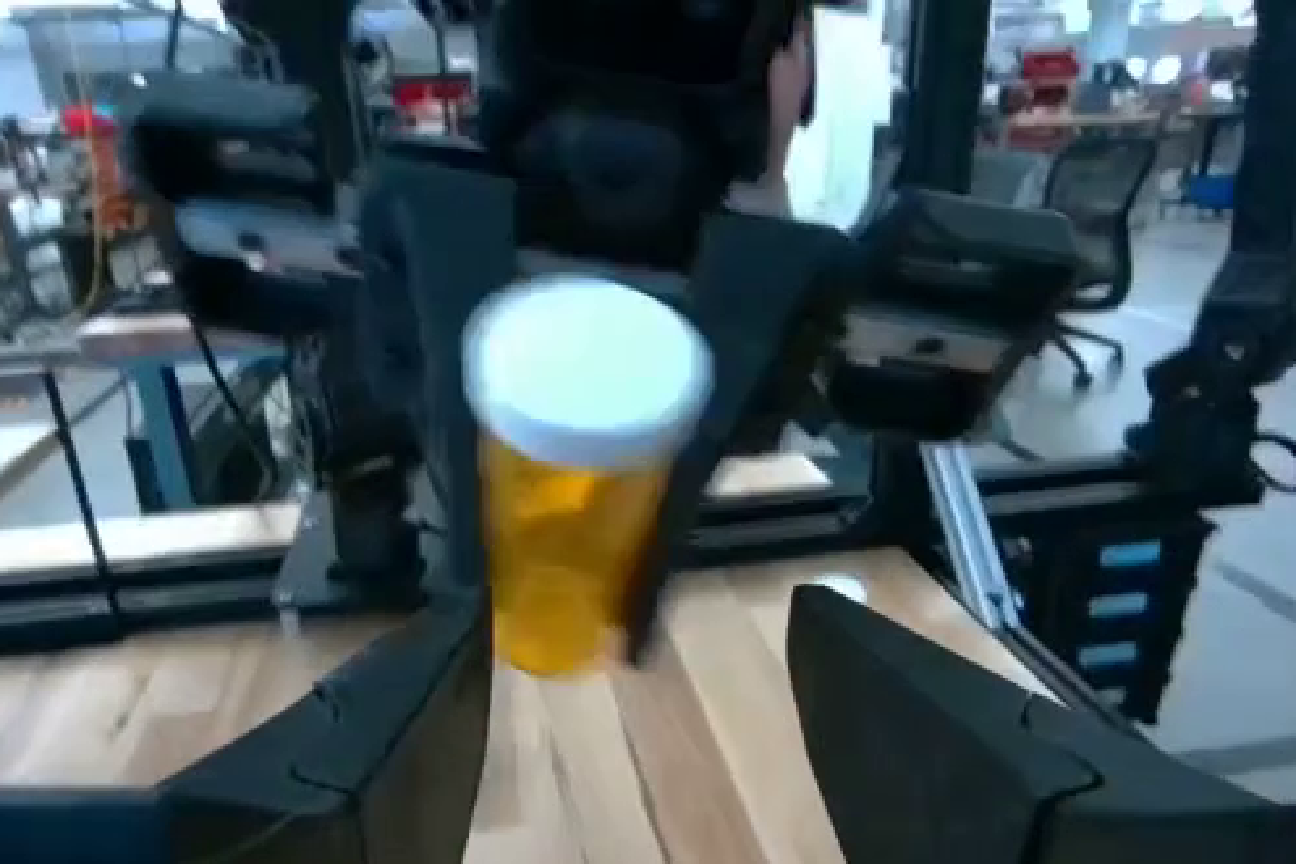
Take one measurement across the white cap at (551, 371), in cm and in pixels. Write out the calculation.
Physical size ~ 2.9 cm
Edges: (464, 371), (710, 371)
Apparent size = 710 - 464 = 246 px
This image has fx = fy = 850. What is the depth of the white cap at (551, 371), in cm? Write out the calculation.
Depth = focal length * physical size / apparent size = 850 * 2.9 / 246 = 10.0 cm
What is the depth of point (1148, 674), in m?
0.66
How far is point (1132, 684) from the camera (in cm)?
66.4
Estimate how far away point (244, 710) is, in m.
0.48
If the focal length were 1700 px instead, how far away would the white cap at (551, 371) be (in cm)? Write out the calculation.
Depth = focal length * physical size / apparent size = 1700 * 2.9 / 246 = 20.0 cm
